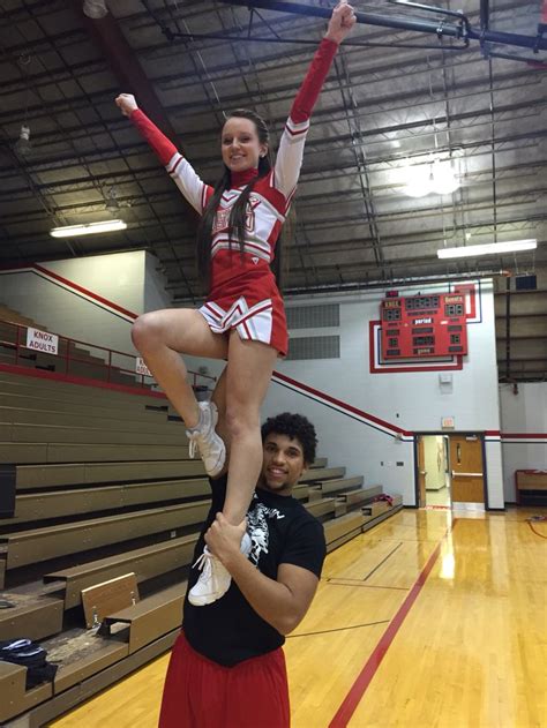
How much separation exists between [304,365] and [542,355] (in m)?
5.48

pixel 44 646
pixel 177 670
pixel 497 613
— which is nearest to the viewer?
pixel 177 670

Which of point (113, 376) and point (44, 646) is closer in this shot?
point (44, 646)

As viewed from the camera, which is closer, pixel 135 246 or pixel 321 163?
pixel 321 163

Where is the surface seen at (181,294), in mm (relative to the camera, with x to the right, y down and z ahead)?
(-2213, -1670, 13281)

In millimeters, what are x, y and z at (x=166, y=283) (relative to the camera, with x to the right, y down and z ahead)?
(-2475, -1873, 12766)

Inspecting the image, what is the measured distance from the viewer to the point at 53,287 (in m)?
11.9

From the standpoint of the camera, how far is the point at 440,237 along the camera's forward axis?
11.3 m

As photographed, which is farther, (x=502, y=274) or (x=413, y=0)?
(x=502, y=274)

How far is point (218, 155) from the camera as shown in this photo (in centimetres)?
991

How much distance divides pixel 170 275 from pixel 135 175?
2.88 metres

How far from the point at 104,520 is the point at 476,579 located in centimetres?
393

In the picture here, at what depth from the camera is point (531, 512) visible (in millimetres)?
11500

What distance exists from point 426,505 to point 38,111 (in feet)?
36.4

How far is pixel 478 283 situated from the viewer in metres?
11.7

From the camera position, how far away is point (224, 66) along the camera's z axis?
855cm

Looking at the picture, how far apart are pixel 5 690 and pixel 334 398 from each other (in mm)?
10481

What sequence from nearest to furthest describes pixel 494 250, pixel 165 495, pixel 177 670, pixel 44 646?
pixel 177 670 → pixel 44 646 → pixel 165 495 → pixel 494 250

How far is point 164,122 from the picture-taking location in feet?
30.3

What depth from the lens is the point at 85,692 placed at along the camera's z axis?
9.60 ft

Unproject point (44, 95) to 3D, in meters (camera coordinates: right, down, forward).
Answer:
(-3.74, -4.39, 8.99)

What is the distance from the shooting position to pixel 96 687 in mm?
3006

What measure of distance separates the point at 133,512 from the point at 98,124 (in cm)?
714
